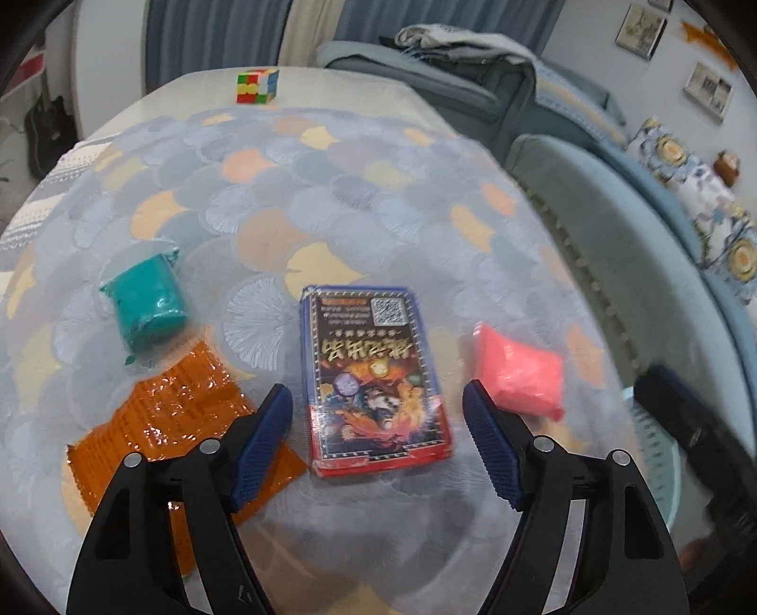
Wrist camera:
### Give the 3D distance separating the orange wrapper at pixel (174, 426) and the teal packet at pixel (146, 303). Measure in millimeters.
58

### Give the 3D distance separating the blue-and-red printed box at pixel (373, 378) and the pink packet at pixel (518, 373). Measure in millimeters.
76

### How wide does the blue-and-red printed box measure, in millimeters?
55

